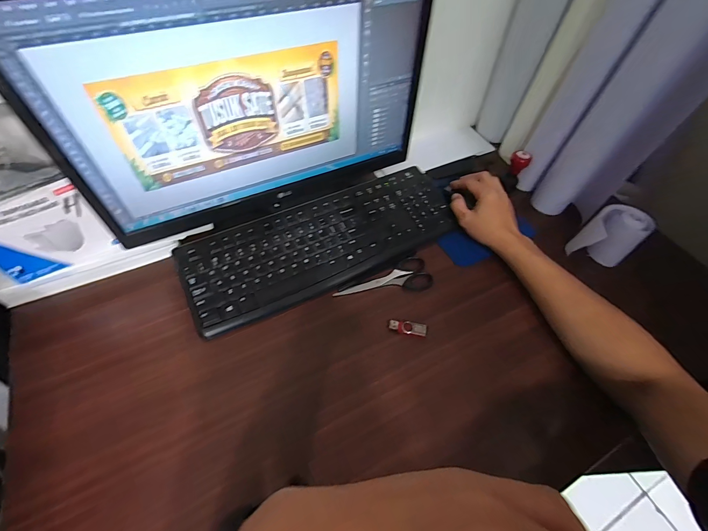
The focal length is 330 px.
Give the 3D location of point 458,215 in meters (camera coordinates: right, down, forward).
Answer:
(0.174, -0.083, 0.549)

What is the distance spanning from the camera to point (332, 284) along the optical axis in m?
0.495

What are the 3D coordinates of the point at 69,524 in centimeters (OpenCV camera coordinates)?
(-27.6, 25.1, 31.9)

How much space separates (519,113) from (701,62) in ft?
0.944

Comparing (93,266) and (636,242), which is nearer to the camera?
(93,266)

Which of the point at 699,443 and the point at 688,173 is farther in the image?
the point at 688,173

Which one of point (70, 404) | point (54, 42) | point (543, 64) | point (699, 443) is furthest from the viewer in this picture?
point (543, 64)

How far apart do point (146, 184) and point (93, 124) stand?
7.5 centimetres

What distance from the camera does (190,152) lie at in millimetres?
382

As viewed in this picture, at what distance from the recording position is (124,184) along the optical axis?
37.5 centimetres

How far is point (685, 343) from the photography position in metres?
1.129

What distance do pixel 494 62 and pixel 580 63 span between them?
7.10 inches

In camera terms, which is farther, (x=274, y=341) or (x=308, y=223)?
(x=308, y=223)

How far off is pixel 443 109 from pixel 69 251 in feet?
2.459

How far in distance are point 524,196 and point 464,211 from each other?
18.9 centimetres

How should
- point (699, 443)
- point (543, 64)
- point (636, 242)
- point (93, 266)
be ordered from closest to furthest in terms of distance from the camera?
point (699, 443) → point (93, 266) → point (636, 242) → point (543, 64)

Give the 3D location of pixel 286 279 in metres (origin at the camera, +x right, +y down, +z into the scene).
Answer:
(-0.099, 0.021, 0.483)

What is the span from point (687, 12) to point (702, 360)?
1.247 metres

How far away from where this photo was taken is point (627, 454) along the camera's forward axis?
49.4 cm

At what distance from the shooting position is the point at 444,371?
446 millimetres

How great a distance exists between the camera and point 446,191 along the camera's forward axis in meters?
0.613

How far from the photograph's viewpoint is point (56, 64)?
28.0cm

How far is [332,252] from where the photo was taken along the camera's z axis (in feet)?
1.667
